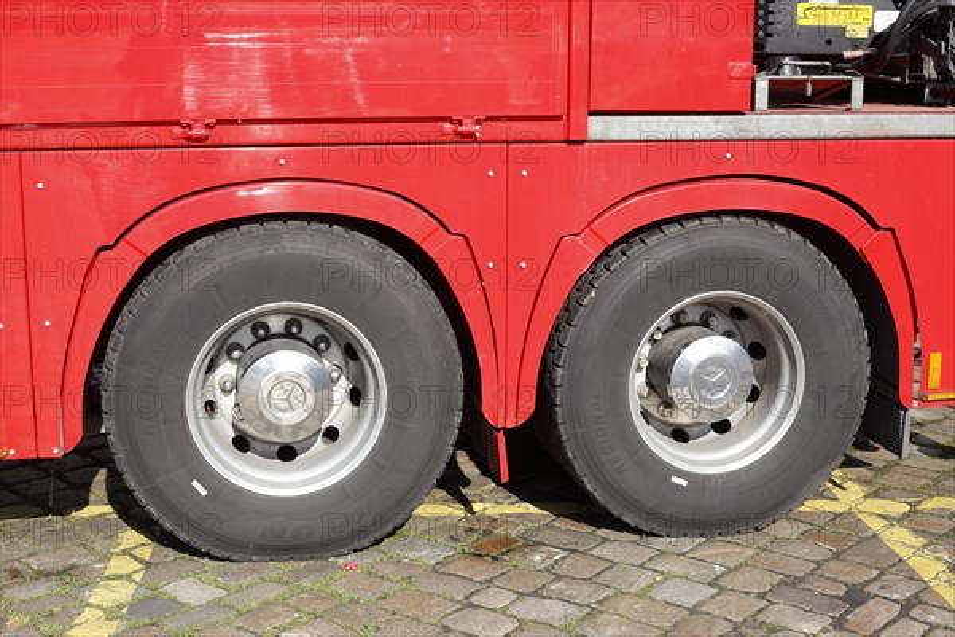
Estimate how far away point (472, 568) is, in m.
4.895
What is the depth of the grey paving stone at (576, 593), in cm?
468.8
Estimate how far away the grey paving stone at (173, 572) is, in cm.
484.4
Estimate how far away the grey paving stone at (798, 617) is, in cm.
448.4
